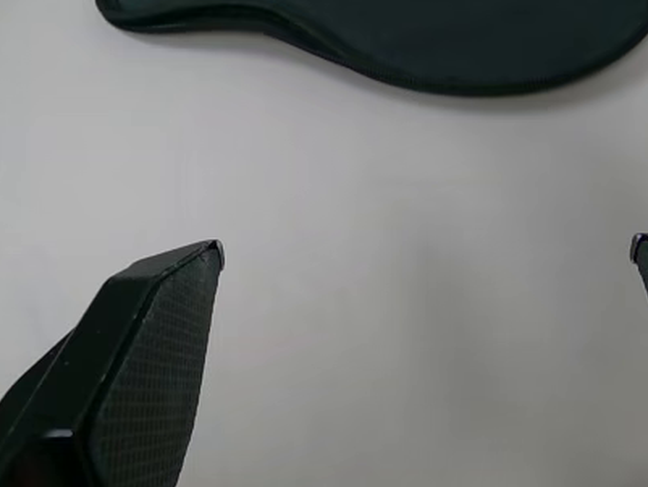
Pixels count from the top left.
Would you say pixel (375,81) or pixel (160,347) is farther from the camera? Pixel (375,81).
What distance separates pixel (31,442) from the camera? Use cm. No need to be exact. Roughly 6 centimeters.
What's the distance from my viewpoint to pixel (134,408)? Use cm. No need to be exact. Roughly 7 centimeters.
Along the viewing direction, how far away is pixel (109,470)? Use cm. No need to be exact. Roughly 7 centimeters.
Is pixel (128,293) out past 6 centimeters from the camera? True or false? True.
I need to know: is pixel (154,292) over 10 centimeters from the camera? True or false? False.
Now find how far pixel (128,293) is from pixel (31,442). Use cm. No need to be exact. Roughly 2 centimeters.
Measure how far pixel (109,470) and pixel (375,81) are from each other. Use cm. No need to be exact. Roughly 24 centimeters.
